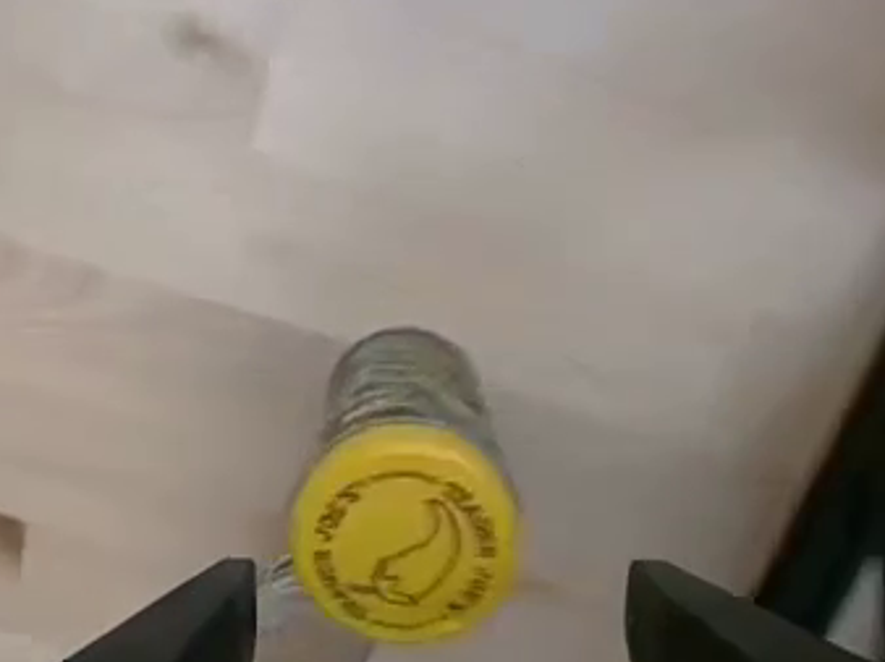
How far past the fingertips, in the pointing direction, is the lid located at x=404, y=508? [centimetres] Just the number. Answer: 6.0
